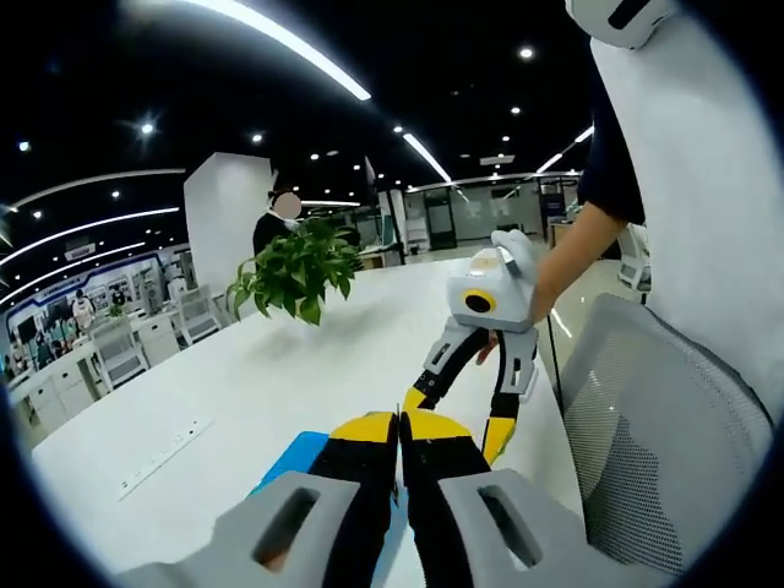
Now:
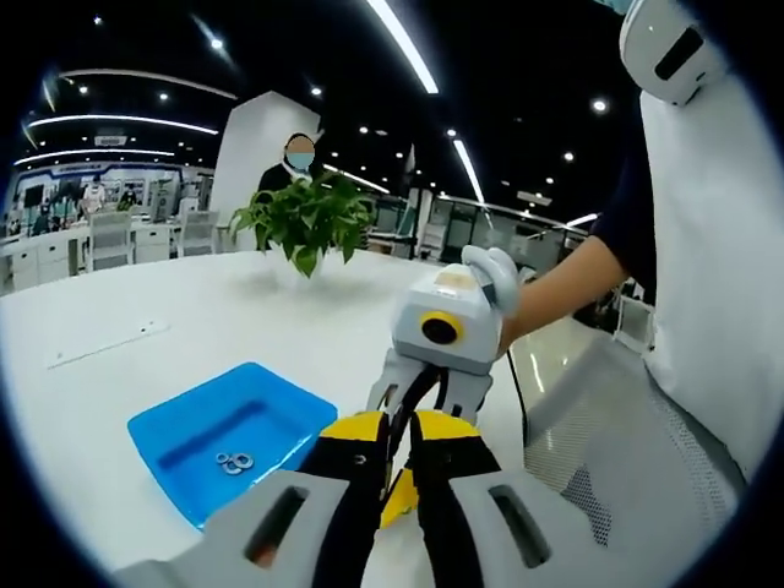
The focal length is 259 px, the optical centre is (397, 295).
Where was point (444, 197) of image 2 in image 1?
[412, 190]
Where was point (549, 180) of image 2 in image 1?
[505, 138]
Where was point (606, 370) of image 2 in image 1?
[615, 325]
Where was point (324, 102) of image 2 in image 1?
[267, 145]
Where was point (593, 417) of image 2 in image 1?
[616, 371]
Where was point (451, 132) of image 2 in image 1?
[397, 129]
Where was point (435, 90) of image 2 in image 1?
[366, 95]
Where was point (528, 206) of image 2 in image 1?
[494, 169]
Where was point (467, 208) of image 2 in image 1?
[438, 192]
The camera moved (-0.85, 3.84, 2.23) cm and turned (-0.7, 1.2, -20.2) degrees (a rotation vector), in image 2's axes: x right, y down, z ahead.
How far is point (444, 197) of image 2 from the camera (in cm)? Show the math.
Same point in image 1: (412, 190)
Lens distortion: small
With the camera's turn undone = (412, 190) rotated by (0.7, -1.2, 20.2) degrees = (443, 197)
Disparity in x = 443 - 444 = -1 px, too small to triangulate
Depth: about 556.1 cm
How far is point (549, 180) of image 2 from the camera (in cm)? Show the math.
Same point in image 1: (505, 138)
Lens distortion: too large to triangulate
Depth: about 417.2 cm
